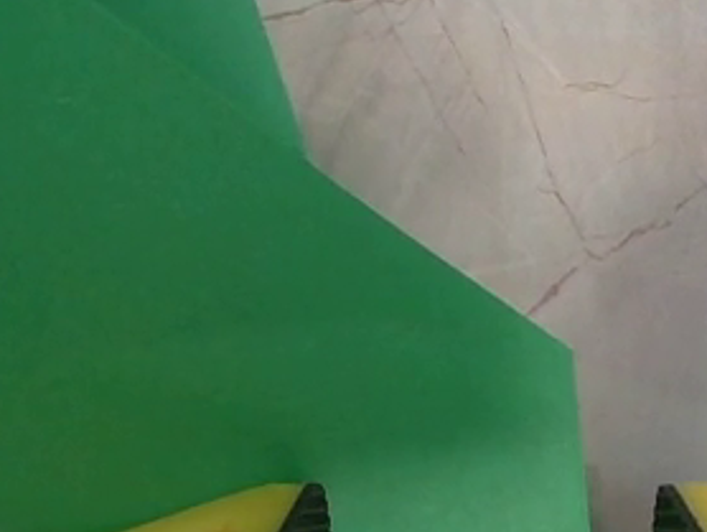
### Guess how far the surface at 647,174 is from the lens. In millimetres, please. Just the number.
160

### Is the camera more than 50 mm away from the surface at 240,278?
yes

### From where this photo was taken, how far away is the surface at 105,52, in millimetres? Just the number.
88

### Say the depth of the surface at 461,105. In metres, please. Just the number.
0.127

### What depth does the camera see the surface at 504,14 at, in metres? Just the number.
0.129

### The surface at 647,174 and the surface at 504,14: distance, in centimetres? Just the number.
4.6

